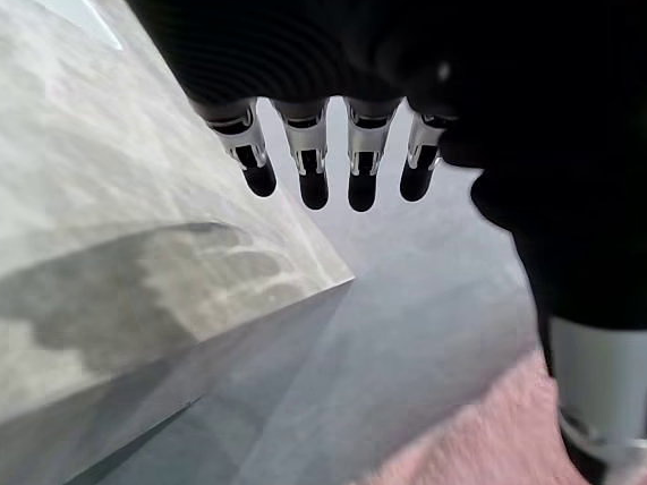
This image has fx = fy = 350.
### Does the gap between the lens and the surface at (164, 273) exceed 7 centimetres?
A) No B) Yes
B)

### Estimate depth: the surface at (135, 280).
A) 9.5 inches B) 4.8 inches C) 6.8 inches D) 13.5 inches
B)

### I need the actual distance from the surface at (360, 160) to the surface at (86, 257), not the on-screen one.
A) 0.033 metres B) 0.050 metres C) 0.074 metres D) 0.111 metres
D)

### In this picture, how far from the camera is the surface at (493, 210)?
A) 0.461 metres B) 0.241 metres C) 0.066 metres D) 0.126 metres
C)

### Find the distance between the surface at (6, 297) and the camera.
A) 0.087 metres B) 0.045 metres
A)

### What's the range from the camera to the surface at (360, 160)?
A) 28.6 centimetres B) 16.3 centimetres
B)

